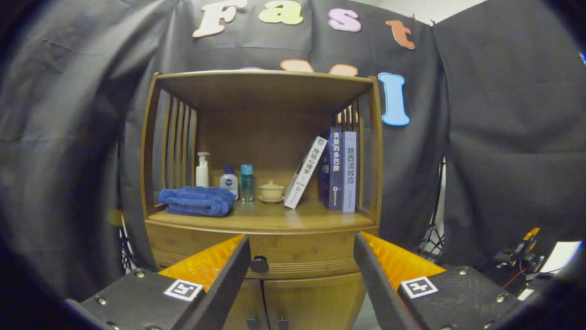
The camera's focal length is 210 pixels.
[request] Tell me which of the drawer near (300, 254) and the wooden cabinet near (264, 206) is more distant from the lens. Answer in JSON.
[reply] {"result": "wooden cabinet"}
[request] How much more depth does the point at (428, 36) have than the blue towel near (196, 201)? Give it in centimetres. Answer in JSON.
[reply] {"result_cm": 44.9}
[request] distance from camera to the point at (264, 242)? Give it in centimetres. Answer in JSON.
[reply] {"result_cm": 40.9}
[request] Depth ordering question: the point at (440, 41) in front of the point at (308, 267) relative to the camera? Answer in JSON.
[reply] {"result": false}
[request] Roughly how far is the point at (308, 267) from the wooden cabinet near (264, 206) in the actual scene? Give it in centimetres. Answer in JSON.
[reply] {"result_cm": 27.3}
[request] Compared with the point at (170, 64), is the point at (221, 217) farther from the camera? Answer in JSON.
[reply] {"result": false}
